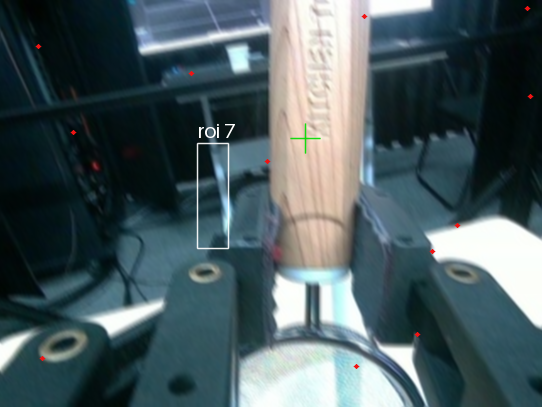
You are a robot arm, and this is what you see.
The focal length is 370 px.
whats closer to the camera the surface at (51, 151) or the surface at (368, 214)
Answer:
surface at (368, 214)
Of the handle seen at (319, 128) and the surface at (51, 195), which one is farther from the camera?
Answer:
surface at (51, 195)
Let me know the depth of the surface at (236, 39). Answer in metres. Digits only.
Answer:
1.59
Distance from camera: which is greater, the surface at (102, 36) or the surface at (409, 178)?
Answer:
surface at (409, 178)
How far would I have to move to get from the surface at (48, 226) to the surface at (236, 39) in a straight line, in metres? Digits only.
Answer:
1.08
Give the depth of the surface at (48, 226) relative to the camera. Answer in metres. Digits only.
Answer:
1.41
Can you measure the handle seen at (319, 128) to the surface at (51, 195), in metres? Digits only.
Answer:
1.52
